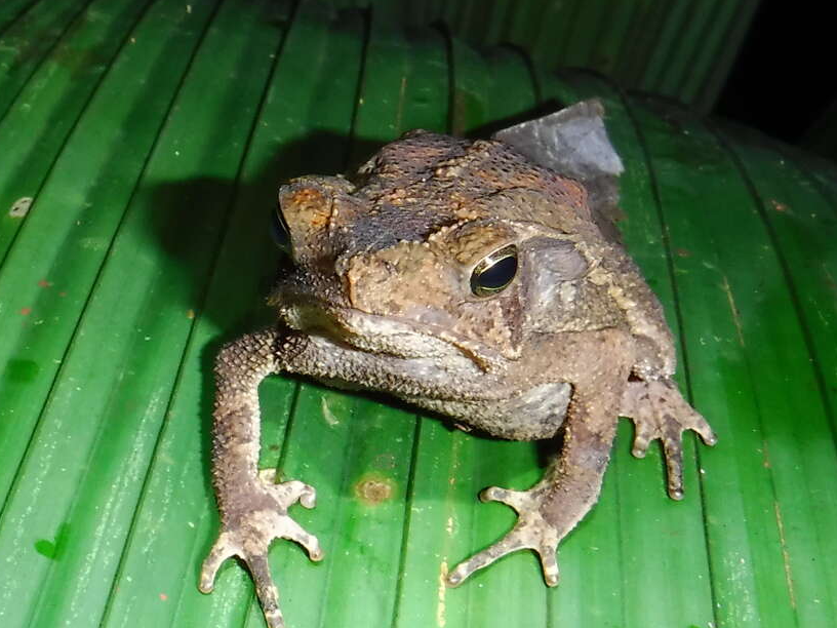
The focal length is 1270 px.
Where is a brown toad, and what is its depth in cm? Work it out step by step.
Pixel: (460, 325)
Edge pixels: (211, 460), (620, 241)
Size in the image = √((620 − 211)² + (460 − 241)²) = 464 px
True size ≈ 3.9 cm
Distance = focal length × true size ÷ size in the image = 1270 × 3.9 ÷ 464 = 10.7 cm
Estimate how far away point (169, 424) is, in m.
0.101
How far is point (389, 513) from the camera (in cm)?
10.2
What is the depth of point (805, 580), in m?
0.096
